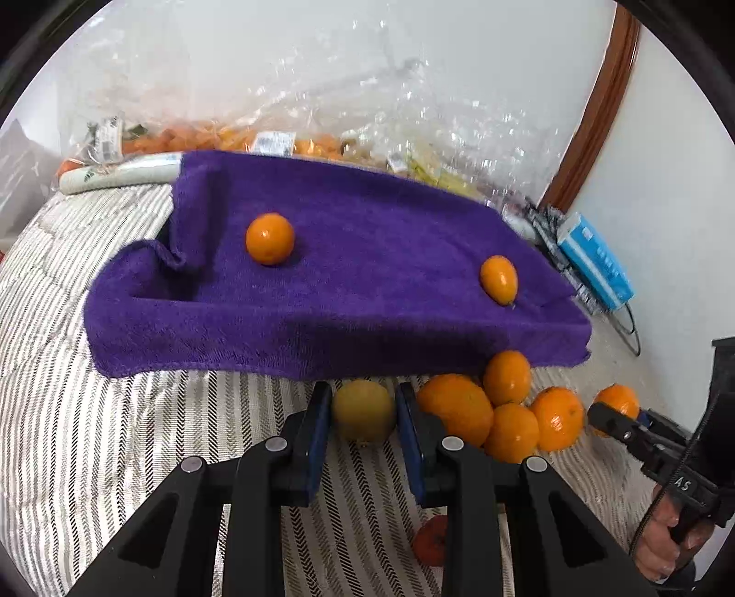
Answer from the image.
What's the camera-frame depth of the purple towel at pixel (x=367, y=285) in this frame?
Its depth is about 0.189 m.
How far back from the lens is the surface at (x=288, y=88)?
It's about 0.260 m away.
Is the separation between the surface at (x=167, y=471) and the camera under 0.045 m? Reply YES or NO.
NO
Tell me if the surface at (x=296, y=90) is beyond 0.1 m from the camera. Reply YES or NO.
YES
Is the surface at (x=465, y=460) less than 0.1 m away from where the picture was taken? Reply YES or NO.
YES
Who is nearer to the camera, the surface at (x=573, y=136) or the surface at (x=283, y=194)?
The surface at (x=283, y=194) is closer to the camera.
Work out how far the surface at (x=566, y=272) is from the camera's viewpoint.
Around 0.334 m.
